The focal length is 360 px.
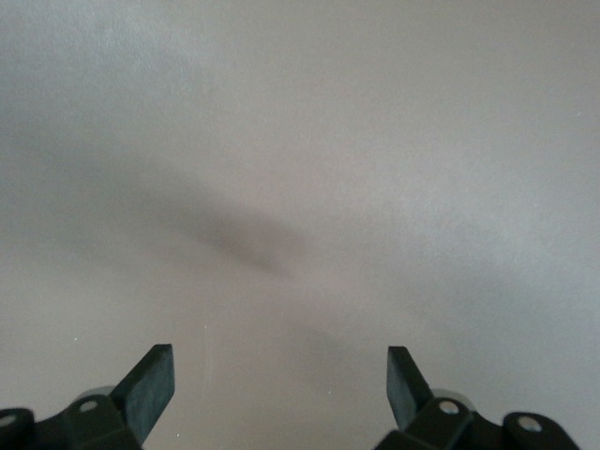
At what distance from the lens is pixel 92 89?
0.686ft

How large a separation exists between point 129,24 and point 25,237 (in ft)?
0.474

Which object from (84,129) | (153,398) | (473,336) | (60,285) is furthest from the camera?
(473,336)

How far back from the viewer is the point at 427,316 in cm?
25.4

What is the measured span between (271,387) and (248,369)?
22 millimetres

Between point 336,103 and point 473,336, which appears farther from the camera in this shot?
point 473,336

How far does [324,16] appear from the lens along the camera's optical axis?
20.8 cm

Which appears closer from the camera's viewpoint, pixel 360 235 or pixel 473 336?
pixel 360 235

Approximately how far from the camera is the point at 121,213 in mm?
226

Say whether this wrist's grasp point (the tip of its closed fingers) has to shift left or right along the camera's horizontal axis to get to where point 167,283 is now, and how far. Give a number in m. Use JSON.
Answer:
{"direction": "left", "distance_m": 0.079}

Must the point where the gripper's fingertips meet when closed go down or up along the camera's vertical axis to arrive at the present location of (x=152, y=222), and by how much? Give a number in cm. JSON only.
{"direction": "up", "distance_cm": 6.6}

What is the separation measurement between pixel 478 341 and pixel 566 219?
103mm

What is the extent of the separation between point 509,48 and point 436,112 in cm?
5.6

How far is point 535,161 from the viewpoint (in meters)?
0.233

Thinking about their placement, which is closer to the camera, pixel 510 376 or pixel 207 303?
pixel 207 303

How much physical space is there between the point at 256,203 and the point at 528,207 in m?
0.180

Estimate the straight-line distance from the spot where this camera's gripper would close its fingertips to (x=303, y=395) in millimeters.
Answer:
115

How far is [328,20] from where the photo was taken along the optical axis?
20.8 cm

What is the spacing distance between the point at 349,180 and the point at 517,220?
11.8 cm

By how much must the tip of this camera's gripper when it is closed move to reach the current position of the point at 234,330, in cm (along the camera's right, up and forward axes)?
(-3.6, -0.7, 8.4)

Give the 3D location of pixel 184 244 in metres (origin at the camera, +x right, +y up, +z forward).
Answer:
(-0.076, -0.010, 0.233)

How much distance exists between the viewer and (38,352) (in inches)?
9.57

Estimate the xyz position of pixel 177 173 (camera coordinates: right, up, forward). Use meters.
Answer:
(-0.077, 0.034, 0.223)

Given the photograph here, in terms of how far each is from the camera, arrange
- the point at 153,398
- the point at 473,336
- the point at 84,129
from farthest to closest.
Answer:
1. the point at 473,336
2. the point at 84,129
3. the point at 153,398

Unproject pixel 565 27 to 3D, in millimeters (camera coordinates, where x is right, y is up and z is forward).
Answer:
(157, 121, 216)

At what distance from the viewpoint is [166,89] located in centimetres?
21.2

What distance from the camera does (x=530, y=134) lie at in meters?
0.229
